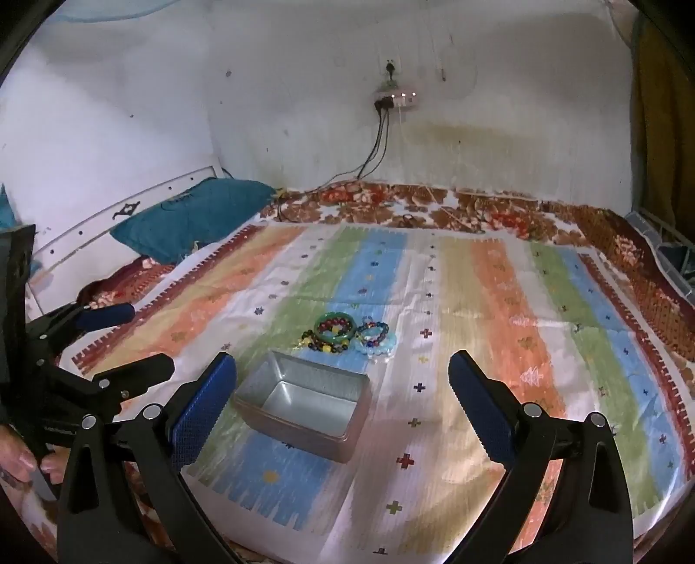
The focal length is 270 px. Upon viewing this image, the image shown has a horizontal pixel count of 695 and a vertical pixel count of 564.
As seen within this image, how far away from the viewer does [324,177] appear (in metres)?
1.135

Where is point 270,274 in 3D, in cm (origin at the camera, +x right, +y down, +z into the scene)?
(-19.1, -2.3, 65.4)

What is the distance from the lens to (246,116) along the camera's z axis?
3.534ft

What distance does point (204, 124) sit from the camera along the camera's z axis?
43.49 inches

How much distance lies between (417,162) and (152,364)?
42.92 inches

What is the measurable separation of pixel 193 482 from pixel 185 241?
0.763 metres

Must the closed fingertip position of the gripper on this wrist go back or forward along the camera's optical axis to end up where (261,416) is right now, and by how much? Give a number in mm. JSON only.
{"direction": "forward", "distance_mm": 135}

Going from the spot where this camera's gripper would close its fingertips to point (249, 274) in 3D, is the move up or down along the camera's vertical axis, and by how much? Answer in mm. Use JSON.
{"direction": "up", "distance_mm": 59}

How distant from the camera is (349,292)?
0.568 meters

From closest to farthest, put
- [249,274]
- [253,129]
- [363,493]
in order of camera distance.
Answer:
[363,493] < [249,274] < [253,129]

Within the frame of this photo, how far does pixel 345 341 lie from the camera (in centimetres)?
44.2

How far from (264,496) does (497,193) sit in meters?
1.151

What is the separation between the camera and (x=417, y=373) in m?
0.365

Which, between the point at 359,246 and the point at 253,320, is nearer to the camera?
the point at 253,320

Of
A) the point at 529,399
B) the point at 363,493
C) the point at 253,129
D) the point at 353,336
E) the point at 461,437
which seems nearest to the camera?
the point at 363,493

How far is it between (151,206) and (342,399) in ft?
3.592

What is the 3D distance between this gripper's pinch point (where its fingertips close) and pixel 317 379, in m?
0.229

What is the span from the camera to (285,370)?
352 millimetres

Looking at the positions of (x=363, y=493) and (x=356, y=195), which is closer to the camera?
(x=363, y=493)

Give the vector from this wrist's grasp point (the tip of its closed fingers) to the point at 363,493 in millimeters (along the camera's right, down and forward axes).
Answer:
(16, 186, 90)

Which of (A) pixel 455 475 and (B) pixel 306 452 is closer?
(A) pixel 455 475

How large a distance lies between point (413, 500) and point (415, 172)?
1.072m

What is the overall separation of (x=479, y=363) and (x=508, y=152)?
90.1 centimetres

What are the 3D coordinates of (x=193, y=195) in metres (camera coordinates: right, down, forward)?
(-0.656, -0.380, 0.965)

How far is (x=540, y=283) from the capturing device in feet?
1.762

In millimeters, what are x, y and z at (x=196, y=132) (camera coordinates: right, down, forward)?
(-786, -791, 1066)

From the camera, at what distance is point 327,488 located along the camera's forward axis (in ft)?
0.746
